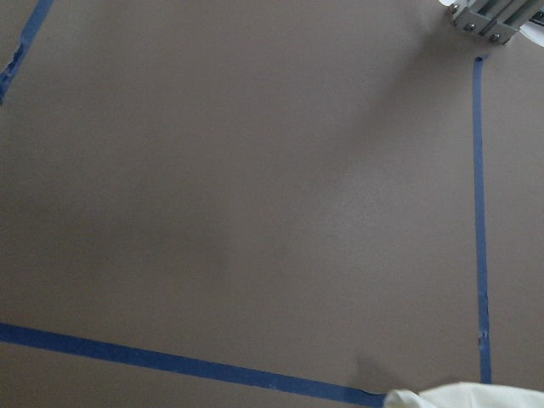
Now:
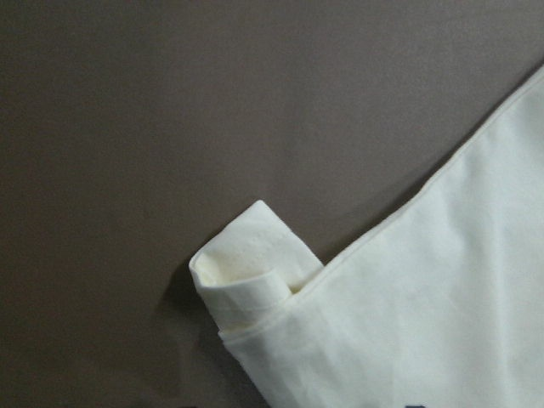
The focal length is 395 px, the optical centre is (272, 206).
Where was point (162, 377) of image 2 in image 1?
out of view
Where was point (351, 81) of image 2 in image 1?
out of view
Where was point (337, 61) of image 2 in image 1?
out of view
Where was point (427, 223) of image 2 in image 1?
out of view
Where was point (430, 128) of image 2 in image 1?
out of view
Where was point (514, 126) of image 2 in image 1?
out of view
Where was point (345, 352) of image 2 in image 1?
out of view
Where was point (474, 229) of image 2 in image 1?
out of view
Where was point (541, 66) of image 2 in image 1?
out of view
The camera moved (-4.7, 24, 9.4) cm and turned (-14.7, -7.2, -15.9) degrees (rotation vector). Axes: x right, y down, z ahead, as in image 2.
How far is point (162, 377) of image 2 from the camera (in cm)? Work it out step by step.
Match in image 1: out of view, so can't triangulate
Depth by eye ≈ 16.1 cm
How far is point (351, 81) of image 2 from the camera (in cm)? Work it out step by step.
Match in image 1: out of view, so can't triangulate
Depth by eye ≈ 17.8 cm
